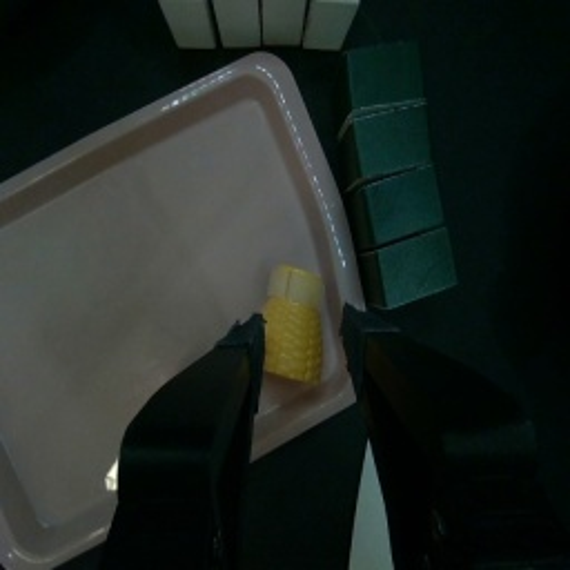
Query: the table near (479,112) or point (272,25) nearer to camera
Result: Point (272,25)
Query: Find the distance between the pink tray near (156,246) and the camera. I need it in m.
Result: Roughly 0.186 m
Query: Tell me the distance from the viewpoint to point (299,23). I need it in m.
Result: Roughly 0.165 m
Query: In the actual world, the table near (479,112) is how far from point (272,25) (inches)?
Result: Roughly 4.7 in
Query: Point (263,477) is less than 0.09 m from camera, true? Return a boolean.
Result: False
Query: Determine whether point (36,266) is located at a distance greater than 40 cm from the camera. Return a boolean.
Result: False
